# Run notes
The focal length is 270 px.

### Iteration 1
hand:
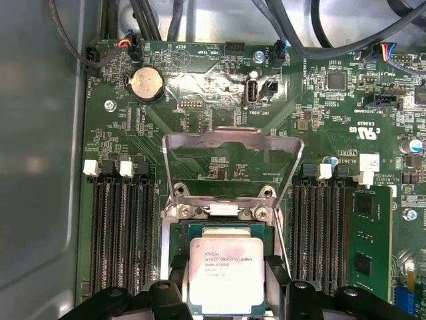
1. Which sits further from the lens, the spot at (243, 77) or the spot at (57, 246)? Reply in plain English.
I think the spot at (243, 77).

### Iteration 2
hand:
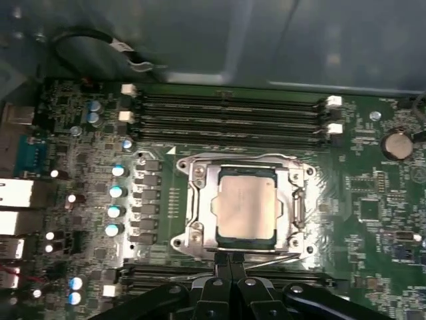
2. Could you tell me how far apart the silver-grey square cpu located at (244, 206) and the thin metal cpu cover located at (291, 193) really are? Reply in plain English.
It comes to 3.5 cm.
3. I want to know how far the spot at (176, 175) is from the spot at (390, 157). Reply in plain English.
Estimated: 16.1 cm.

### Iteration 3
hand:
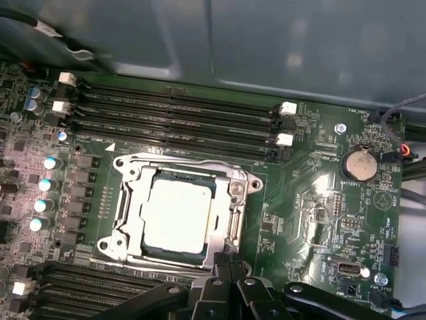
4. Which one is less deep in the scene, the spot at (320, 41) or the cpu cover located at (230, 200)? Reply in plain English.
Going with the spot at (320, 41).
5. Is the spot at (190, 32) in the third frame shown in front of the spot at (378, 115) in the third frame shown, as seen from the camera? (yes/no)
yes
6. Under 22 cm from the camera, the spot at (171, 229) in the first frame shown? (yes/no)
yes
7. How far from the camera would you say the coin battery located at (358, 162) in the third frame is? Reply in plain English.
It's 17.1 cm away.
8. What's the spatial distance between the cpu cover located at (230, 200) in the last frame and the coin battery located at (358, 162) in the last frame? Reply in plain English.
approx 8.7 cm
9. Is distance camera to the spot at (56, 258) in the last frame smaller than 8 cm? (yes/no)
no
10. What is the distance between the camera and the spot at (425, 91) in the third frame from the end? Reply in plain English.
It's 17.3 cm away.
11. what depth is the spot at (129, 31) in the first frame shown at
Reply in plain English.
The camera is 15.4 cm from the spot at (129, 31) in the first frame shown.
